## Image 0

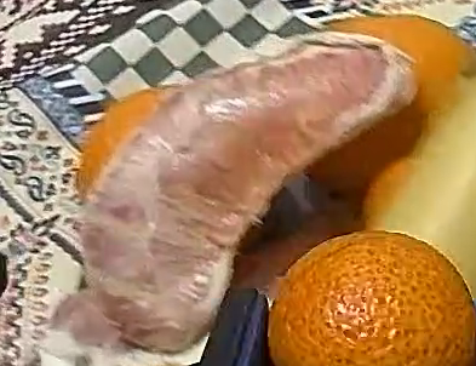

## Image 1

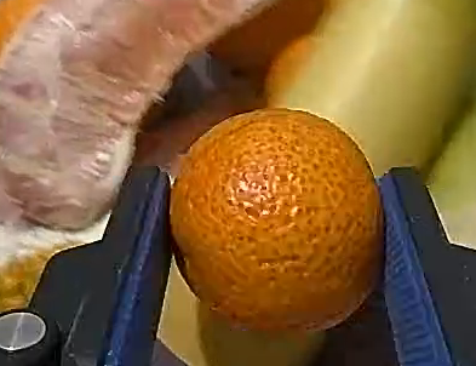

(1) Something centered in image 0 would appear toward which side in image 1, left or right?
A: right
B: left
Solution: B: left
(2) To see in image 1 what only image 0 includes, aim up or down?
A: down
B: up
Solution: B: up
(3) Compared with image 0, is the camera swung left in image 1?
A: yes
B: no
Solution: B: no
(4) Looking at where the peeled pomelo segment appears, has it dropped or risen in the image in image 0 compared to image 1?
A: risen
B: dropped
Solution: B: dropped
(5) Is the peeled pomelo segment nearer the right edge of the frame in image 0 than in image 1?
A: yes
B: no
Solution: A: yes
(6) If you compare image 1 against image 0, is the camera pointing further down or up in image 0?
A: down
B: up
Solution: B: up
